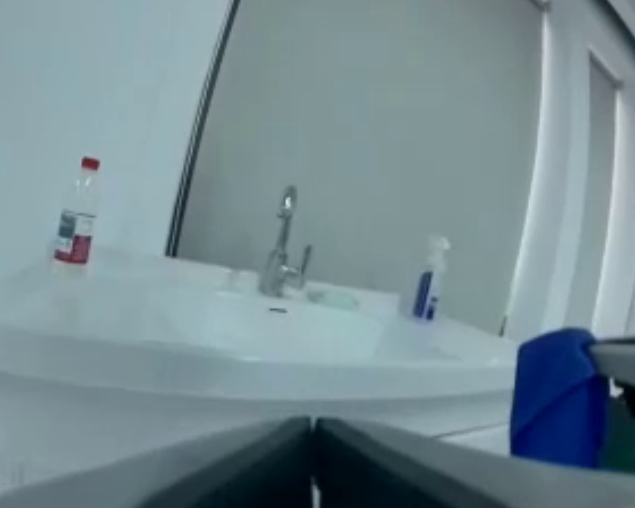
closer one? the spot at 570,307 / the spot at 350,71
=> The spot at 350,71
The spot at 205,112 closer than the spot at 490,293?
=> Yes
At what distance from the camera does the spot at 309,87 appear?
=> 102.4 cm
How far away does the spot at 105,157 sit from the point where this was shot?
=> 69.0 cm
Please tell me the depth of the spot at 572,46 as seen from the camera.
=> 138.0 cm
